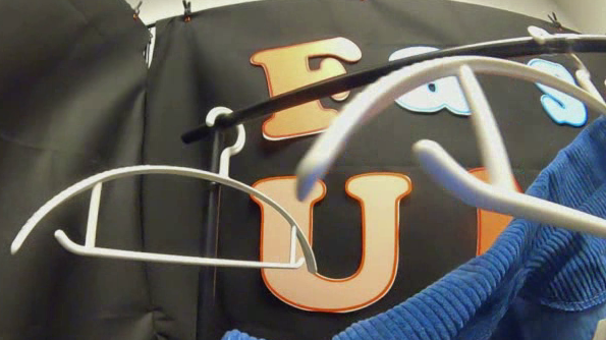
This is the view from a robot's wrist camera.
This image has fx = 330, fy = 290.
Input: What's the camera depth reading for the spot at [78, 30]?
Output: 22.8 in
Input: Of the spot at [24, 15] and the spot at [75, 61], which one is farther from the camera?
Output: the spot at [75, 61]
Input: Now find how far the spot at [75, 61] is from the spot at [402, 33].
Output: 33.2 in
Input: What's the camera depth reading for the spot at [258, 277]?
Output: 25.3 in
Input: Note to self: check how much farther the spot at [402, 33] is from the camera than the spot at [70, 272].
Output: 15.5 in
